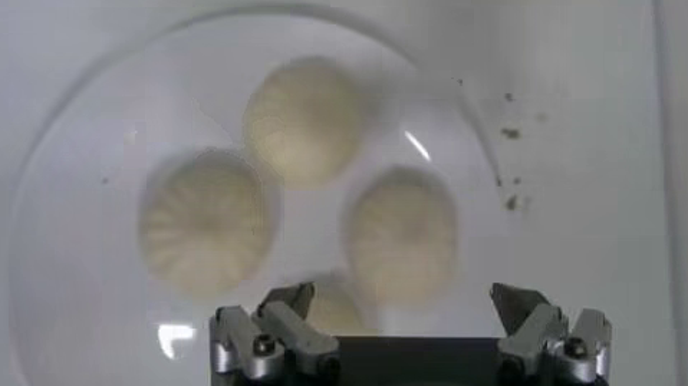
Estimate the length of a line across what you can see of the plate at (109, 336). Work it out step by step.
Actual size ≈ 31.9 cm
Opposite edges: (10, 307), (473, 129)
Apparent size = √((473 − 10)² + (307 − 129)²) = 496 px
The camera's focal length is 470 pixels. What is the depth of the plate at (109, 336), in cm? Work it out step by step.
Distance = focal length × actual size ÷ apparent size = 470 × 31.9 ÷ 496 = 30.2 cm
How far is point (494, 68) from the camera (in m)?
0.37
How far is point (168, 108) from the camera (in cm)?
29.8
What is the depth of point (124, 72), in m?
0.28
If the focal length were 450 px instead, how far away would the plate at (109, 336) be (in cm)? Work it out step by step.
Distance = focal length × actual size ÷ apparent size = 450 × 31.9 ÷ 496 = 28.9 cm
